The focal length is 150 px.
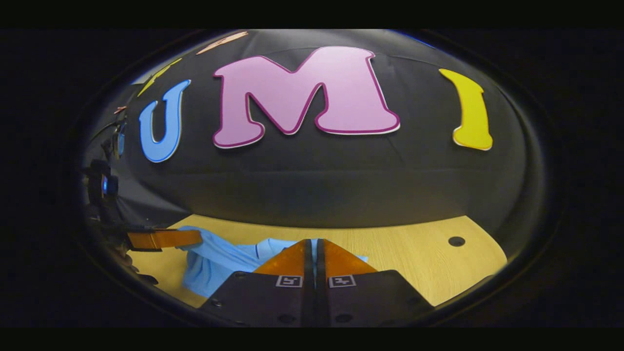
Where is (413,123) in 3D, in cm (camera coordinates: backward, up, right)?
(-19.8, 13.8, 19.1)

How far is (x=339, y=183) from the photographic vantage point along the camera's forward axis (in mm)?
302

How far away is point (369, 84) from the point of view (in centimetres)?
17.1

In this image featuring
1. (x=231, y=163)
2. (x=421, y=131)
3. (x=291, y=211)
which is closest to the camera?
(x=421, y=131)

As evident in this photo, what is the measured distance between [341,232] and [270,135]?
1.176 feet

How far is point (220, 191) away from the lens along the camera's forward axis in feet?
1.195

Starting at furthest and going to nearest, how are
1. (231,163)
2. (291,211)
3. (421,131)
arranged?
(291,211) → (231,163) → (421,131)

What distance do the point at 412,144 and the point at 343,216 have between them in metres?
0.257

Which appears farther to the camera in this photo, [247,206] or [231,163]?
[247,206]

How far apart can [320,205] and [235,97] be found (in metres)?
0.341

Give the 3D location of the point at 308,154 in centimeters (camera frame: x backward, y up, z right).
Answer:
(-27.1, 7.0, -0.7)

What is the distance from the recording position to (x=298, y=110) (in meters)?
0.220

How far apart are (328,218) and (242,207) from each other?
0.819 ft

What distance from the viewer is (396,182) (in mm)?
282

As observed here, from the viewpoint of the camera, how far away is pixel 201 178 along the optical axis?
34.4cm

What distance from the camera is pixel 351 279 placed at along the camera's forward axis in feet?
0.211

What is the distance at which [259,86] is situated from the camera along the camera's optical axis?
7.57 inches

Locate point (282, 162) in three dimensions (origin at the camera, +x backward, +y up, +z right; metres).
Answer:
(-0.287, 0.057, -0.058)

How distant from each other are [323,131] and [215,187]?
342 mm

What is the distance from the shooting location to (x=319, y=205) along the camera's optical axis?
0.348 metres

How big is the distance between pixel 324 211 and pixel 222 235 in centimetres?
38.4
